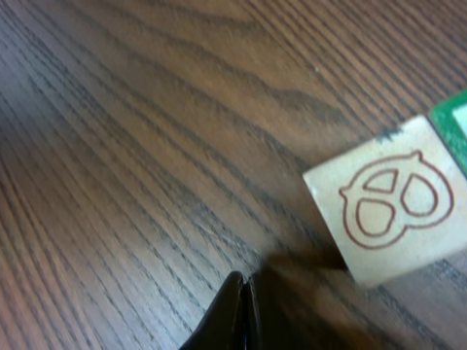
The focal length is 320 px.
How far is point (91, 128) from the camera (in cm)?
13.1
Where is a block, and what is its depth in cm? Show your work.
Pixel: (404, 213)
Edge pixels: (333, 236), (460, 172)
Size in pixels = sqrt((460 - 333)**2 + (236 - 172)**2) = 142 px
Actual size ~ 3.0 cm
Depth = focal length * actual size / size in pixels = 320 * 3.0 / 142 = 6.8 cm
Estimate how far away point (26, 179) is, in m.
0.137
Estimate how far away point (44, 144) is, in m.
0.137
